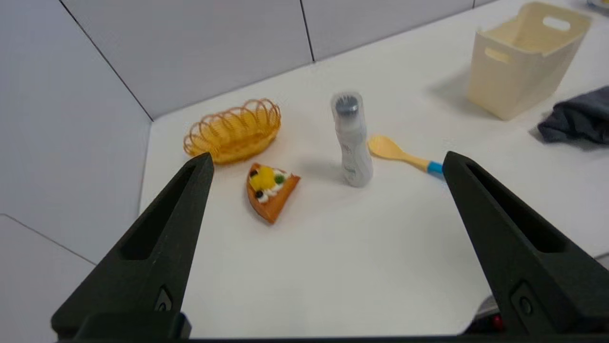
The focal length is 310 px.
Going by depth from the camera, is pixel (x=162, y=124) the nearer one relative to pixel (x=583, y=155)?
(1) No (2) Yes
=> (1)
Going by depth from the camera, is pixel (x=367, y=178) the nearer one relative to pixel (x=136, y=48)?
(1) No (2) Yes
=> (2)
Going by depth from the camera, is the triangle bread near (x=270, y=190) the nearer one relative to pixel (x=138, y=139)?
(1) Yes (2) No
=> (1)
Going by depth from the camera, is pixel (x=220, y=169) the nearer one relative to pixel (x=281, y=230)?
(1) Yes (2) No
=> (2)
Let me check the distance from the triangle bread near (x=270, y=190) to pixel (x=281, y=230).
(1) 6.0 cm (2) 9.7 cm
=> (1)
